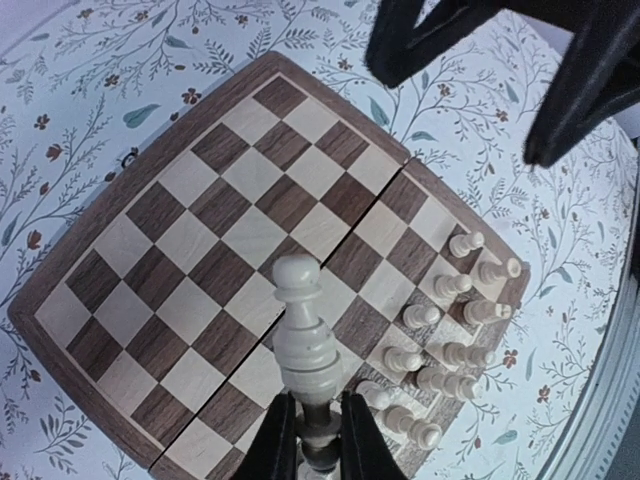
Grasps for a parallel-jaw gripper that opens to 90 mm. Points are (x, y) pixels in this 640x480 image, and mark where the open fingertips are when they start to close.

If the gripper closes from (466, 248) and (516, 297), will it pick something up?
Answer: Yes

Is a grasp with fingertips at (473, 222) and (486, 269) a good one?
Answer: No

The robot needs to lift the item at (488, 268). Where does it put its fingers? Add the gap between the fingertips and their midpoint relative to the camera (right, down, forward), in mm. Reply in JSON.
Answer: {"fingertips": [[487, 248], [498, 296]], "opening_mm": 37, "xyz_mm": [130, 27, 229]}

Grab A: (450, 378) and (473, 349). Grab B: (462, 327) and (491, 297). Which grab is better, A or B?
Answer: B

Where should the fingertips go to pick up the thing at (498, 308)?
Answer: [[475, 287], [479, 339]]

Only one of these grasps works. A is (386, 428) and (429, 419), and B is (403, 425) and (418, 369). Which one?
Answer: A

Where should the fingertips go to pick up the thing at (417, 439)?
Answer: [[402, 451], [415, 397]]

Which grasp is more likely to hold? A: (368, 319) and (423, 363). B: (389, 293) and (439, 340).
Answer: B

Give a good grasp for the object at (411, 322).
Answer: [[413, 289], [416, 343]]

